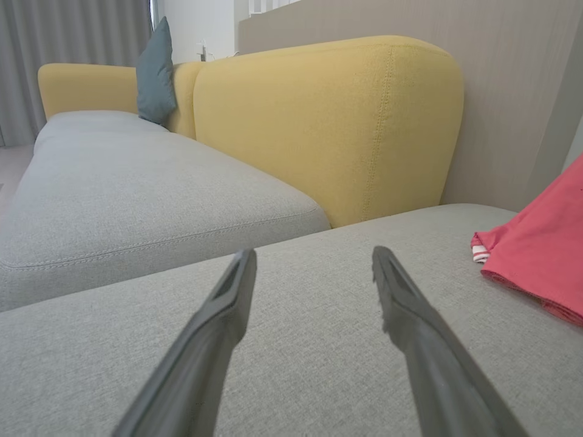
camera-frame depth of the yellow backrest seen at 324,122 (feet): 2.2
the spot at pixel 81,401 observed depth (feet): 0.5
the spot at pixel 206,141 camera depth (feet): 4.3
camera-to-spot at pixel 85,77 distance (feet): 7.2
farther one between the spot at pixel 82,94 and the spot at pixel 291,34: spot at pixel 82,94
